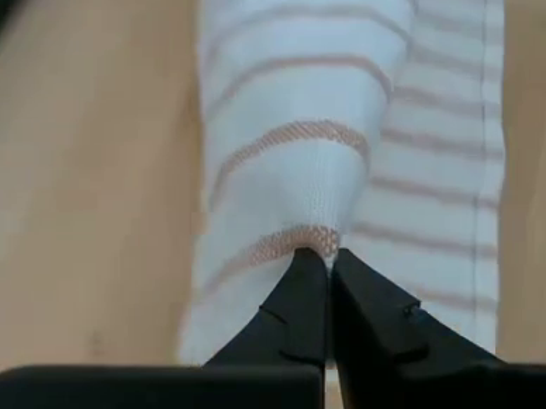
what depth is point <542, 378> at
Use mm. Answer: 34
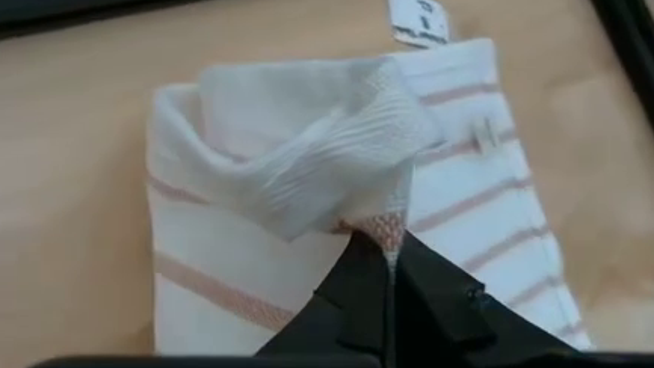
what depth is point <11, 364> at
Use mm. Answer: 152
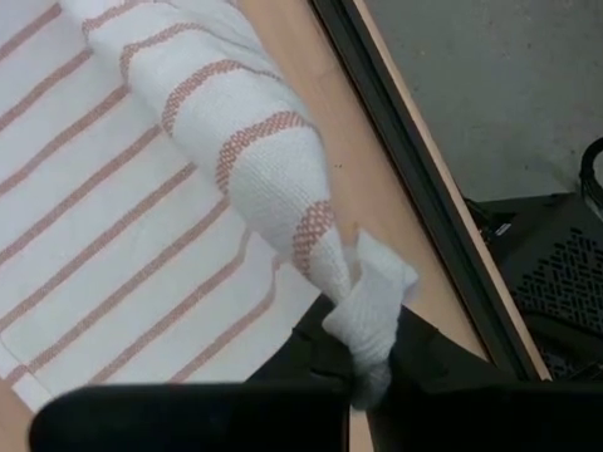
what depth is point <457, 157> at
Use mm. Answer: 1104
